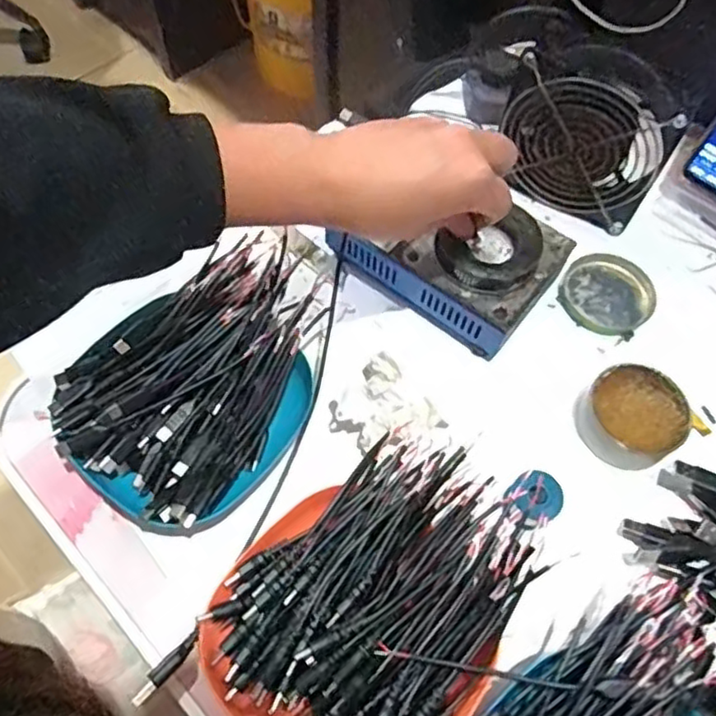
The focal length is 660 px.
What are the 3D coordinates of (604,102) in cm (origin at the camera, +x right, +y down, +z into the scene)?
(16.7, -17.3, 44.6)

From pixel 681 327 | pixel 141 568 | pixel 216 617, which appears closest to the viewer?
pixel 216 617

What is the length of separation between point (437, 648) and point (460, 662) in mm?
13

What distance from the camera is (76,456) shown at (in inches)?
14.74

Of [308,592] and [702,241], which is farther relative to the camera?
[702,241]

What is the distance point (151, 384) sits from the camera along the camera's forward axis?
1.297 ft

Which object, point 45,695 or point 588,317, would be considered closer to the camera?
point 45,695

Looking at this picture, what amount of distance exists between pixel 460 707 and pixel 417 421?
15.5 centimetres

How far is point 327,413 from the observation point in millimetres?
430

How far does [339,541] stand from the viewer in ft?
1.175

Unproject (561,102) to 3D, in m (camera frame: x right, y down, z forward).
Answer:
(0.141, -0.177, 0.455)

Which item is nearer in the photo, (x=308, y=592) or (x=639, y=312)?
(x=308, y=592)

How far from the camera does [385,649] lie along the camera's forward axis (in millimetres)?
333

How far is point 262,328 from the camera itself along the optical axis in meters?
0.418

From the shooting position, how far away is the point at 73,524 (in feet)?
1.277

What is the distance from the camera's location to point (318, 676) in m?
0.324

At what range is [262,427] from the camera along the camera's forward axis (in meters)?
0.405

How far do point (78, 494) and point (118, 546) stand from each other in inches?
1.66

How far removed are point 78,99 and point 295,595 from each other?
0.855 feet

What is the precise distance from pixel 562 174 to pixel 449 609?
329 millimetres

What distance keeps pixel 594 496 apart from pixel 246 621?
0.746 ft

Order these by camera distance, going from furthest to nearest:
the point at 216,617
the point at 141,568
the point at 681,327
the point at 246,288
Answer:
the point at 681,327
the point at 246,288
the point at 141,568
the point at 216,617

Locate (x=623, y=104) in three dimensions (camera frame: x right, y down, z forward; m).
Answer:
(0.179, -0.170, 0.443)
